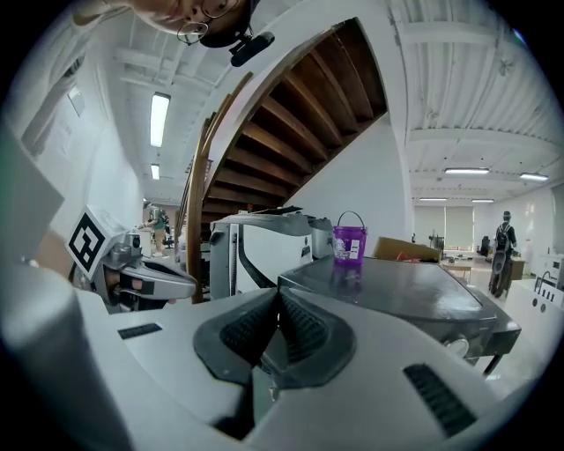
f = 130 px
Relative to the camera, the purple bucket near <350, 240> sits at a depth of 542 mm.
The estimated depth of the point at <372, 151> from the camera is 1350 mm.
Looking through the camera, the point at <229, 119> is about 1080 mm away.
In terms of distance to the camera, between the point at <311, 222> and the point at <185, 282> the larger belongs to the point at <311, 222>.
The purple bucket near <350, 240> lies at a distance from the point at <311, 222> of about 782 mm.
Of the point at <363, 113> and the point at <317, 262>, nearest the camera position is the point at <317, 262>.
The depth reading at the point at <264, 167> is 1471 mm.
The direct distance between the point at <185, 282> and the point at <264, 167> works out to 1511 mm.
